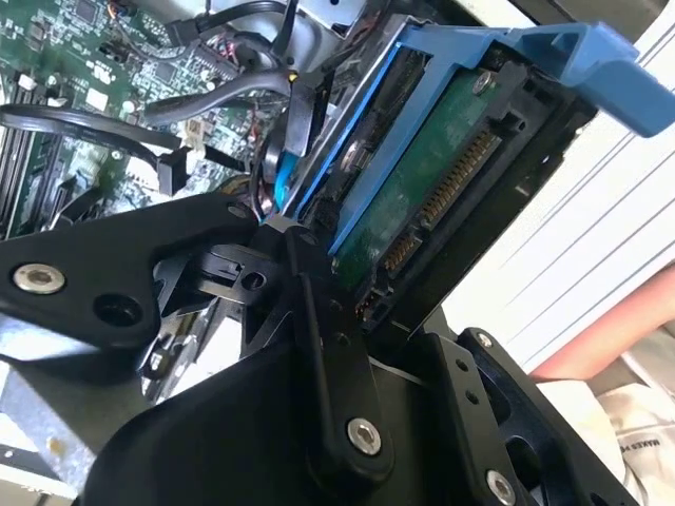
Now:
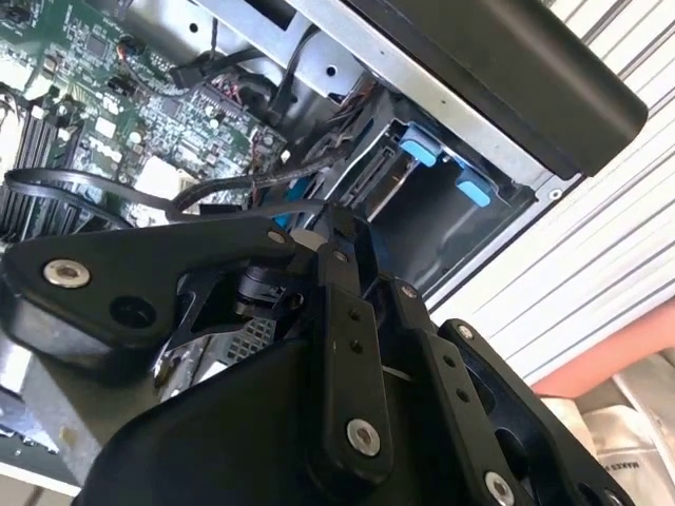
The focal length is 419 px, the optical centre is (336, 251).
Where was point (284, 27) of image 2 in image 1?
out of view
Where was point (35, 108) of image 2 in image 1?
[22, 77]
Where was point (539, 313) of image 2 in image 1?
[548, 281]
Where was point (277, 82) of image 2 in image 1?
[274, 37]
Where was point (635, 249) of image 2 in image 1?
[640, 205]
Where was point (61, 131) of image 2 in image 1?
[51, 100]
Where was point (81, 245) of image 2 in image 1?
on the gripper
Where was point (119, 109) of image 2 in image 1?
[111, 78]
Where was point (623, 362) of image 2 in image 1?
[631, 337]
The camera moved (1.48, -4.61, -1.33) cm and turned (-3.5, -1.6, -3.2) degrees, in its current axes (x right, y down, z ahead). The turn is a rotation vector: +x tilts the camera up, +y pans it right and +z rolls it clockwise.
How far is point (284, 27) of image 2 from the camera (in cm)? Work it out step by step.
In image 1: out of view, so can't triangulate
Estimated depth ≈ 20.3 cm
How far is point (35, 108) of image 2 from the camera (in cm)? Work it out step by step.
In image 1: (22, 77)
Lens distortion: small
With the camera's turn undone = (22, 77) rotated by (3.5, 1.6, 3.2) degrees = (42, 33)
Shift in y = 33 - 108 = -75 px
Pixels from centre = 33 - 251 = -218 px
Depth = (focal length × move down - pixels from centre × move ahead) / shift = (419 × (-4.61) - (-218) × (-1.33)) / (-75) = (-1931.59 - 289.94) / (-75) = -2221.53 / (-75) = 29.6 cm
